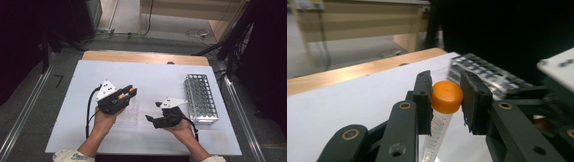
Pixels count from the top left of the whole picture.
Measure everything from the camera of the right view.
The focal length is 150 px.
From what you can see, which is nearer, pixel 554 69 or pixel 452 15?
pixel 554 69

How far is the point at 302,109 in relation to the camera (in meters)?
0.300

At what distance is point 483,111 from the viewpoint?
0.081 metres

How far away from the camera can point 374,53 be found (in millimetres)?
1985

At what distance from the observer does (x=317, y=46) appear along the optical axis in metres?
1.325

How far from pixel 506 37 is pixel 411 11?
1.075m

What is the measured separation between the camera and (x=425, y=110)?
0.269ft

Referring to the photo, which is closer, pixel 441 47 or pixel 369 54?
pixel 441 47

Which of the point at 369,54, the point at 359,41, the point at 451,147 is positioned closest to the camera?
the point at 451,147

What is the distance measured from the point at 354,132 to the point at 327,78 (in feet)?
1.467

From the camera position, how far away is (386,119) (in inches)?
12.40

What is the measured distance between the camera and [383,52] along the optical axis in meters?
2.069

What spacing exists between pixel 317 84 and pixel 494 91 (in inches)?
18.63

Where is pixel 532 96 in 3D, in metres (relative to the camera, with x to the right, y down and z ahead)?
(0.150, 0.023, 0.214)

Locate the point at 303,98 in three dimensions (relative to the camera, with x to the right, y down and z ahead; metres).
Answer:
(-0.282, 0.038, 0.324)

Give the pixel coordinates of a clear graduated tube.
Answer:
(447,96)

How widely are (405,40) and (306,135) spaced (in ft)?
6.188

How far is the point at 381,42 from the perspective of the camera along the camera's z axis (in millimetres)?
2323
